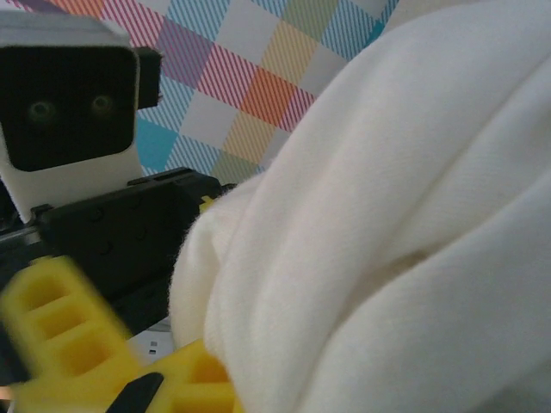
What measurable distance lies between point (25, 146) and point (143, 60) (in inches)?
1.92

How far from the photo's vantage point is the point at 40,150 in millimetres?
111

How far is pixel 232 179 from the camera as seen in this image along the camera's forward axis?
0.704 meters

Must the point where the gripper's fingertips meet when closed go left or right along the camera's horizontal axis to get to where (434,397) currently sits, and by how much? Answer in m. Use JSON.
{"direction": "right", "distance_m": 0.025}

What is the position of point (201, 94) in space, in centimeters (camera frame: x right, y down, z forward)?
(-12.6, -20.6, 61.3)

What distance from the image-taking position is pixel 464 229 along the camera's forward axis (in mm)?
56

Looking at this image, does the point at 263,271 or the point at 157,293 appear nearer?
the point at 263,271

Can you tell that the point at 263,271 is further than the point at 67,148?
No

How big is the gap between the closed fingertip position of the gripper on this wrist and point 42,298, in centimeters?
6.7

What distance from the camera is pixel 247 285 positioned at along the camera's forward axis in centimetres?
6.6

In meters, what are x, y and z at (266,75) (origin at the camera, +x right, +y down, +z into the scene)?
(-0.009, -0.247, 0.629)

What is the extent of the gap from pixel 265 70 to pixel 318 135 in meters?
0.604

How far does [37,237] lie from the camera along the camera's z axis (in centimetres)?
12.1

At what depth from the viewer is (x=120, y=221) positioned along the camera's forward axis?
0.134 meters

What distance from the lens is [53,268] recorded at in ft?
0.321

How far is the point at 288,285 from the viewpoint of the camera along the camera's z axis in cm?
6.2

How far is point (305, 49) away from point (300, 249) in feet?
2.104

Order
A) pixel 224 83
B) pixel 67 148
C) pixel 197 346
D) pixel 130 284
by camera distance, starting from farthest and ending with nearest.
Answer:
1. pixel 224 83
2. pixel 130 284
3. pixel 67 148
4. pixel 197 346

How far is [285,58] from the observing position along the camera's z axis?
623 mm

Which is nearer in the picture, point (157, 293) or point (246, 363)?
point (246, 363)

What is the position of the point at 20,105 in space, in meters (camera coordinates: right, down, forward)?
(-0.075, -0.030, 0.100)

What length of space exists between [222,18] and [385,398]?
24.82 inches

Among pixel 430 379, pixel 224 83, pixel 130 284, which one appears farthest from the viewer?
pixel 224 83

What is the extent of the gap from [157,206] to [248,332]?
0.315ft

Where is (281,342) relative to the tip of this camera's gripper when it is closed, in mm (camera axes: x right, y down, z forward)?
(0, -11, -32)

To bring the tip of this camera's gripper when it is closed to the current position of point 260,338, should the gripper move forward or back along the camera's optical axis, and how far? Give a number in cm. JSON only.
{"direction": "back", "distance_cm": 3.0}

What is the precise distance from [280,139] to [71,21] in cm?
59.8
